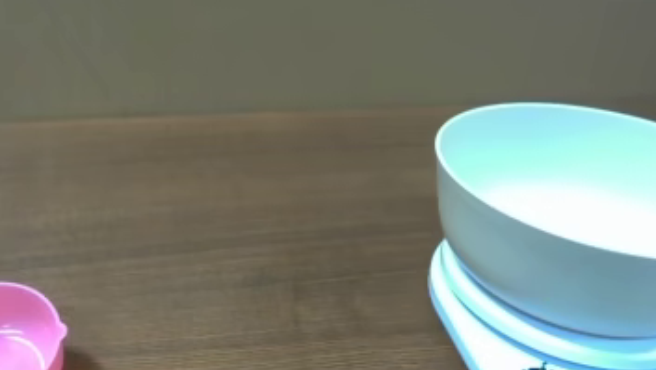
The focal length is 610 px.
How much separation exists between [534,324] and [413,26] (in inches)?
15.19

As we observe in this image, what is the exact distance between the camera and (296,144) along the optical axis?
1.856ft

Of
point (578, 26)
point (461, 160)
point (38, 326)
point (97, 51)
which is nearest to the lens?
point (38, 326)

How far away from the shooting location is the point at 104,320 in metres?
0.342

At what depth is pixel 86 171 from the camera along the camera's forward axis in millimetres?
491

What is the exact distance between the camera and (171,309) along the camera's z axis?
35.6cm

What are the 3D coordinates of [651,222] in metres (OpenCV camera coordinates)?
(0.193, 0.022, 0.388)

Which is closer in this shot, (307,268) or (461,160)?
(461,160)

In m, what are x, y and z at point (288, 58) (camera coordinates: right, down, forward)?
(-0.041, -0.128, 0.610)

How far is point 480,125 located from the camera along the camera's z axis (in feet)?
1.259

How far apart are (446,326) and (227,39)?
1.189 feet

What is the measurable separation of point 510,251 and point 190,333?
0.586 ft

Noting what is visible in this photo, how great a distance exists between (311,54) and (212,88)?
0.105 m

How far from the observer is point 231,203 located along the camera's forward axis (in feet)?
1.526

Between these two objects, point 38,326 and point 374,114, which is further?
point 374,114

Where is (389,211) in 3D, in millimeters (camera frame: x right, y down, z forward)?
(45, 20, 475)

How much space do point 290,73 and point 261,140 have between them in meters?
0.093

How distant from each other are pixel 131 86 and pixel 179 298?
0.299 metres

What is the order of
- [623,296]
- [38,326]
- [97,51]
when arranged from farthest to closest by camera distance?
[97,51] → [38,326] → [623,296]

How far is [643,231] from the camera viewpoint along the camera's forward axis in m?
0.387

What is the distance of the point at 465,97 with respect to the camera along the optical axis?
0.677 m

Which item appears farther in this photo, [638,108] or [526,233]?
[638,108]

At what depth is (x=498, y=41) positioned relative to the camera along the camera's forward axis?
0.650m
